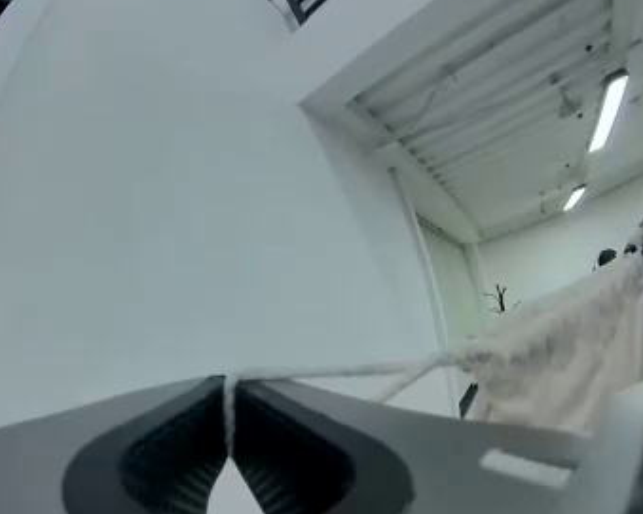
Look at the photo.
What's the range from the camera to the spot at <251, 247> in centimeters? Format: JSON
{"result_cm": 74}
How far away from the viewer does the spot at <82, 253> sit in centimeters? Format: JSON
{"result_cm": 38}
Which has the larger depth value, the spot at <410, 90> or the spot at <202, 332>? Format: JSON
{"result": "spot at <410, 90>"}
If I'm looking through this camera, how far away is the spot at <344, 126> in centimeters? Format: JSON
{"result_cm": 157}
